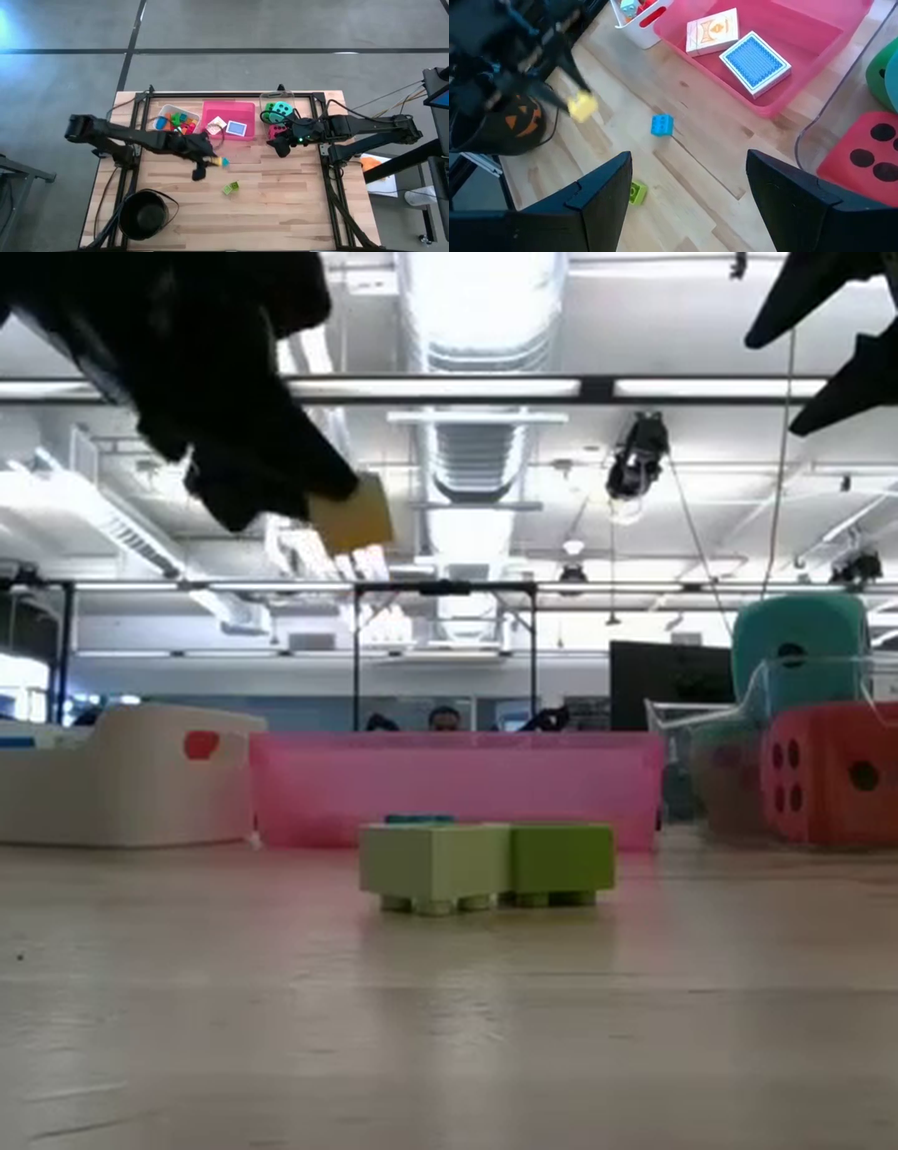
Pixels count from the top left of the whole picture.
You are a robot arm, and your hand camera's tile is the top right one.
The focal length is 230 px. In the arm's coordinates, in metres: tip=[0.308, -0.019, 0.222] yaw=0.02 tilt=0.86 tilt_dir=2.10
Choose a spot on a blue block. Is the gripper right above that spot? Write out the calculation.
Blue block: at (662, 125)
Where the gripper would land: (768, 193)
Error right in the image ~ -0.147 m
Error up in the image ~ 0.112 m
Image right, in the arm's axes = (cos(yaw), sin(yaw)) = (cos(0.02), sin(0.02)) = (1.000, 0.020)
Image up, in the arm's axes = (-sin(yaw), cos(yaw)) = (-0.020, 1.000)
Move = error right * image right + error up * image up = -0.147 * (1.000, 0.020) + 0.112 * (-0.020, 1.000) = (-0.149, 0.109) m
New position = tip + move = (0.308, -0.019) + (-0.149, 0.109) = (0.159, 0.090) m
Distance to move = sqrt((-0.149)**2 + 0.109**2) = 0.185 m
Lined up (within 0.02 m)? 0.185 >= 0.02, so no
